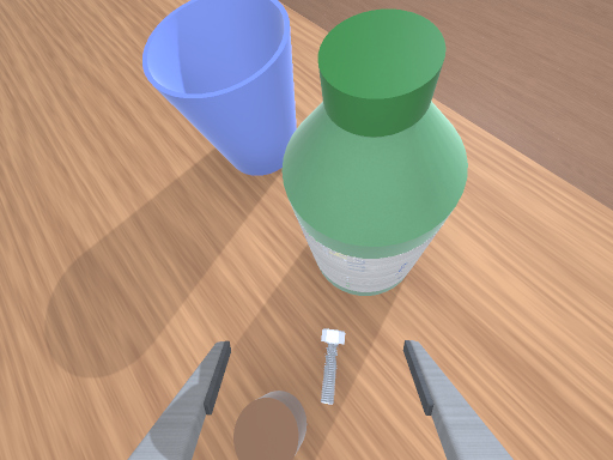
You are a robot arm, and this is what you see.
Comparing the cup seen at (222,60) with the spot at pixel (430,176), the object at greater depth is the cup seen at (222,60).
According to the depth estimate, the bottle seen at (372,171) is 87 millimetres from the camera.
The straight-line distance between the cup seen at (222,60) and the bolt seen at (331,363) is 220 millimetres.
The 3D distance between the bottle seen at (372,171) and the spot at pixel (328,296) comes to 130 millimetres.
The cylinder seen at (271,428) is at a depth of 153 millimetres.
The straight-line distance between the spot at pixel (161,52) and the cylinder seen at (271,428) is 225 millimetres.
